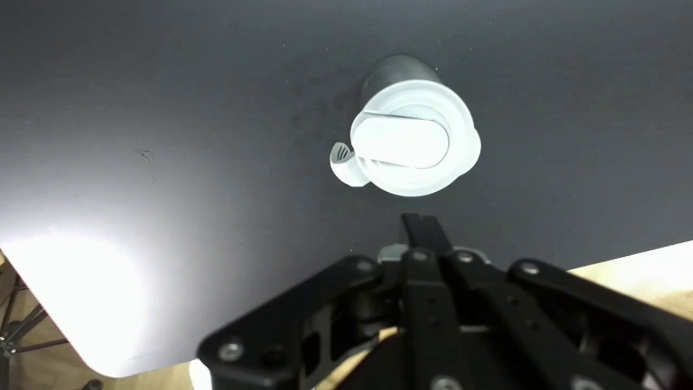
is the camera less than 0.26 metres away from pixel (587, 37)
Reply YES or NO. NO
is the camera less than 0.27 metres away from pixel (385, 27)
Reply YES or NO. NO
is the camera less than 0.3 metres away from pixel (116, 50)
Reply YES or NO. NO
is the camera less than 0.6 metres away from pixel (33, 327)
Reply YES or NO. NO
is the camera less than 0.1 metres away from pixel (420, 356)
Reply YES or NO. YES
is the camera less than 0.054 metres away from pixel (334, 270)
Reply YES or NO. NO
